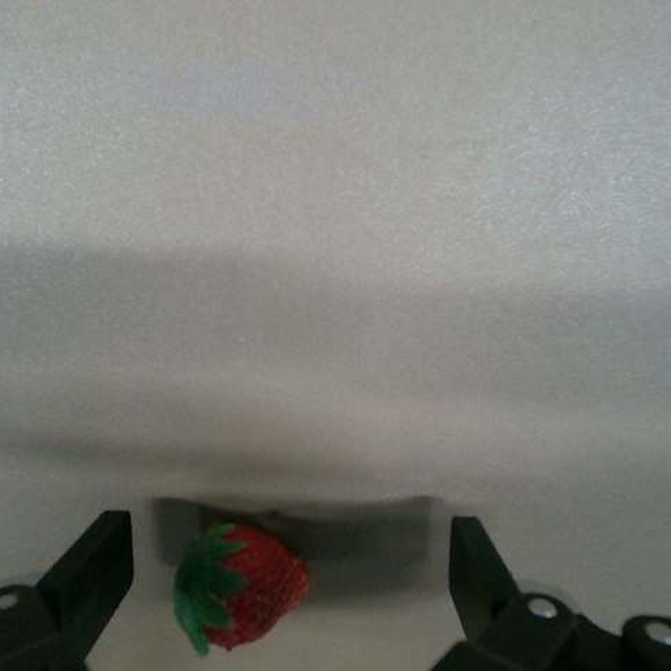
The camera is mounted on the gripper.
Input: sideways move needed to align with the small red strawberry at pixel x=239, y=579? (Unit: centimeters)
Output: Measured sideways from the fingers, the position of the small red strawberry at pixel x=239, y=579 is 1.2cm to the left.
